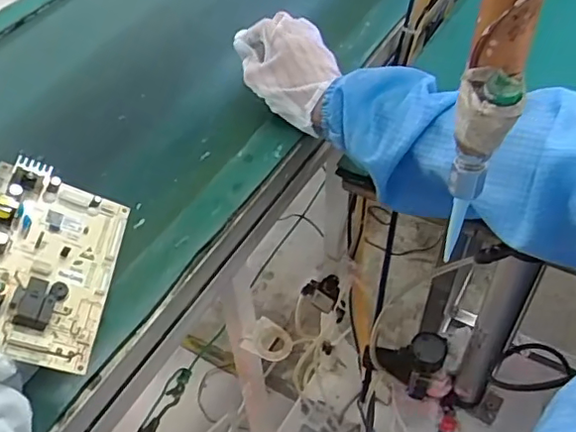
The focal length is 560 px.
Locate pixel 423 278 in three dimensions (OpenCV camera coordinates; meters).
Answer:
(0.334, 0.155, 1.375)

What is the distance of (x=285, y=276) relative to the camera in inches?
53.34

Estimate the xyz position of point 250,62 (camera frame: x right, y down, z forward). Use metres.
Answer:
(-0.037, -0.152, 0.556)

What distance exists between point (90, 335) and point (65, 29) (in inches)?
18.26

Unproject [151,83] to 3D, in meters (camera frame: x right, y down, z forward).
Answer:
(-0.159, -0.154, 0.652)

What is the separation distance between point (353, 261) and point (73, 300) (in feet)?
1.594

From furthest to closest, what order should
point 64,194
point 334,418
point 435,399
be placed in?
1. point 334,418
2. point 435,399
3. point 64,194

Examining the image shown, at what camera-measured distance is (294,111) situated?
53.2 cm

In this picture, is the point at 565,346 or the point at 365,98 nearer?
the point at 365,98

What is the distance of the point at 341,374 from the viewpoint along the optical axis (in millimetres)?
1119

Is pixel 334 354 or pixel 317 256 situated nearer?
pixel 334 354

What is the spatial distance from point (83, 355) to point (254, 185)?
20.3 centimetres

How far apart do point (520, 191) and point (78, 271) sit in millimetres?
331

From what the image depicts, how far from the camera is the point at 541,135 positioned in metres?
0.402

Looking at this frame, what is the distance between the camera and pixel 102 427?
1.390 ft

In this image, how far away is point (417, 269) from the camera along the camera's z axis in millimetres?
1384

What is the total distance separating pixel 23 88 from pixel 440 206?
1.533ft

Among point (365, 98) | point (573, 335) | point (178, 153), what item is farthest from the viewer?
point (573, 335)

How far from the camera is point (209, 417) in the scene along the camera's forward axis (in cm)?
115.9

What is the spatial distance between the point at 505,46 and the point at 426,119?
0.207 metres

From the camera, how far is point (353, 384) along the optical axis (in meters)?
1.118

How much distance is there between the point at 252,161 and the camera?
0.525 m
